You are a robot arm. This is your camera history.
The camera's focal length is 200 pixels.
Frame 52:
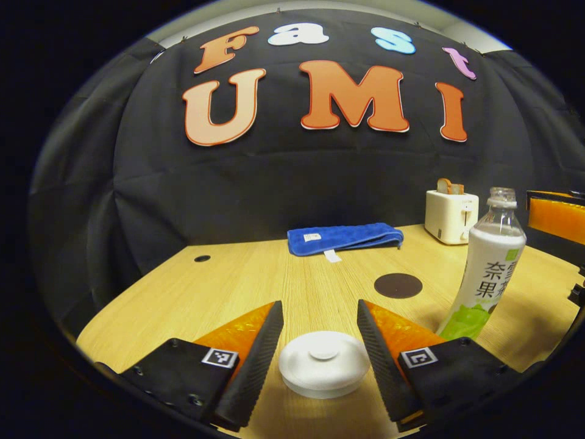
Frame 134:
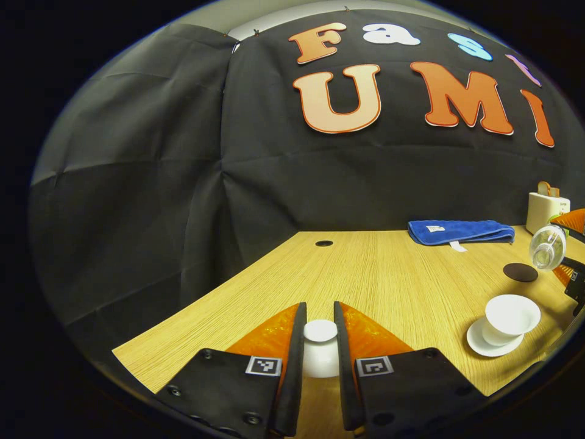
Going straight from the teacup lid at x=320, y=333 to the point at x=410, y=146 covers 26.0 in.
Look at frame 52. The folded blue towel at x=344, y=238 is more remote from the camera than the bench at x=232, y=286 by 6.7 in.
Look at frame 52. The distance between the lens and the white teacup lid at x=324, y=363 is 5.3 in.
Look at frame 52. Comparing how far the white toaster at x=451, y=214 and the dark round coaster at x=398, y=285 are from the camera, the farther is the white toaster.
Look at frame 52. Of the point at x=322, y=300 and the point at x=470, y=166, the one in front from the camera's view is the point at x=322, y=300.
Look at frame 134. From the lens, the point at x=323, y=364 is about 3.0 in away.
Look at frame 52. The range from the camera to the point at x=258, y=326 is 4.2 in.
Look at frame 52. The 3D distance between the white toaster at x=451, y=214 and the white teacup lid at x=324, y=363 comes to 20.5 in.
